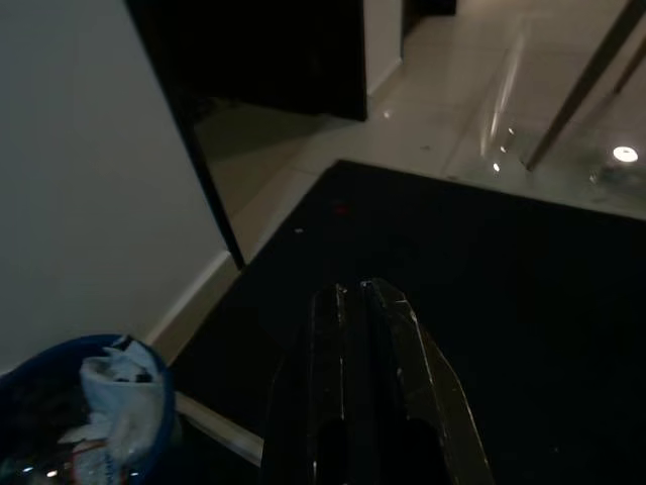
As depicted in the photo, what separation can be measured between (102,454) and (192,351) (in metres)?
0.339

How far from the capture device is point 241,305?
92.7 cm

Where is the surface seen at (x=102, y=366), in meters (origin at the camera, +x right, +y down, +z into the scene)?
(-0.315, 0.174, 0.572)

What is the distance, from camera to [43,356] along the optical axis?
1.865 feet

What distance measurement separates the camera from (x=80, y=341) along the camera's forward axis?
1.929 ft

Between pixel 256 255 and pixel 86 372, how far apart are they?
51.9 cm

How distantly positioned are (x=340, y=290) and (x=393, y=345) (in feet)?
0.088

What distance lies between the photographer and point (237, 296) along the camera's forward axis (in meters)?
0.946

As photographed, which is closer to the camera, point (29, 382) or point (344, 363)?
point (344, 363)

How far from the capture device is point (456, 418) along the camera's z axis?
0.064 meters

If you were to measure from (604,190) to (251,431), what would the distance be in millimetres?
1068

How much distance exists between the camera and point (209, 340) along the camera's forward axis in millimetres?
872

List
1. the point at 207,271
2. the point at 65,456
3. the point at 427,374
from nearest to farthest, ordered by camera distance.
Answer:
the point at 427,374 → the point at 65,456 → the point at 207,271

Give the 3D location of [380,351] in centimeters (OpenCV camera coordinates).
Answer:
(1.0, 2.1, 7.8)

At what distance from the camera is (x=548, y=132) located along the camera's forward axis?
43.13 inches

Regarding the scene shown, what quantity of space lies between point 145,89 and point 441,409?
0.723 meters

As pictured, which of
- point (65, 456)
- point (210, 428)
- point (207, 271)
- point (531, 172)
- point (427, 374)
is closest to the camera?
point (427, 374)

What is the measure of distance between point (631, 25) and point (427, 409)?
111.3 centimetres

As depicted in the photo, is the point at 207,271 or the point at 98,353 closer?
the point at 98,353

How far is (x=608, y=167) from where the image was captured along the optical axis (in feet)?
3.819

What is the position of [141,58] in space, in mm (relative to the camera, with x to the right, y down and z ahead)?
(-289, -288, 634)

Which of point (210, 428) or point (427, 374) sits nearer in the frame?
point (427, 374)

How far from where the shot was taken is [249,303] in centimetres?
92.9
